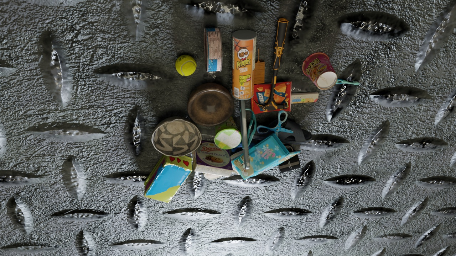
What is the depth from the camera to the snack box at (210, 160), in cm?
125.4
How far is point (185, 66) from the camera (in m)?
1.004
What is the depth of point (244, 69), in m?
1.020
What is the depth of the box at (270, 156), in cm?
123.3
